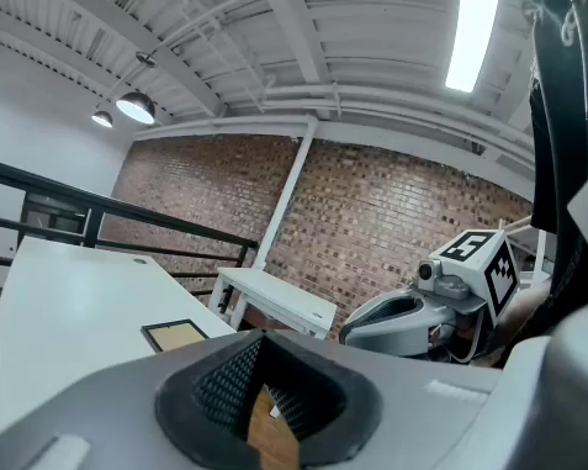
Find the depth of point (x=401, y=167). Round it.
176 cm
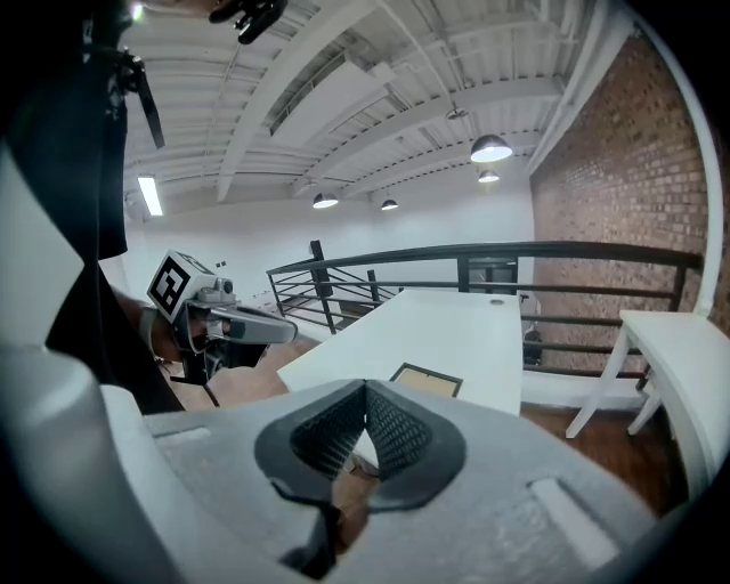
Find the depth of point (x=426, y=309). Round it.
72 cm
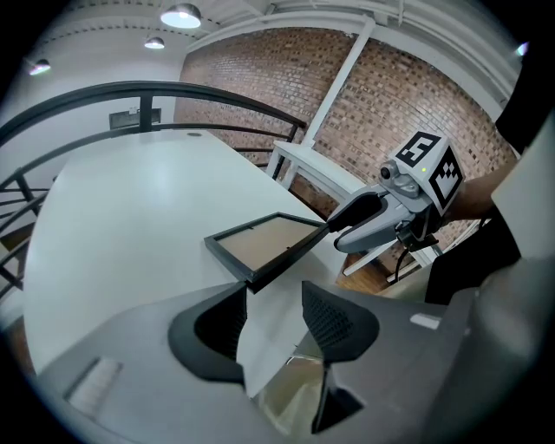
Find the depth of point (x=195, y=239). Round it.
17 cm
